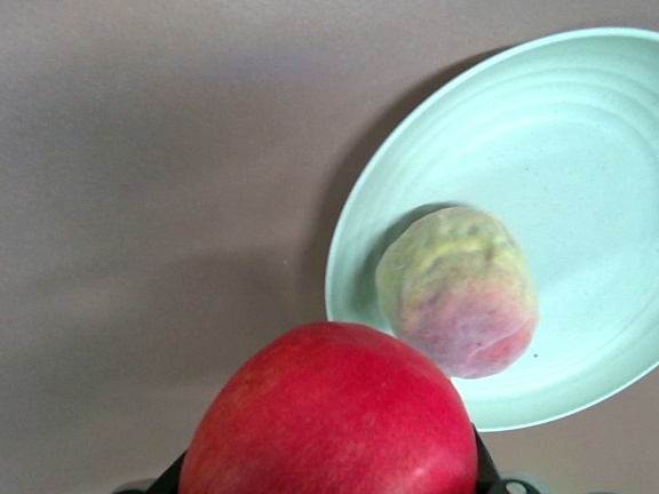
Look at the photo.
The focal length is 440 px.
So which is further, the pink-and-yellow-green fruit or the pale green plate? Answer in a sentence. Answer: That would be the pale green plate.
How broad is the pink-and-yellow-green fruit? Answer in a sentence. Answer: I'd say 0.064 m.
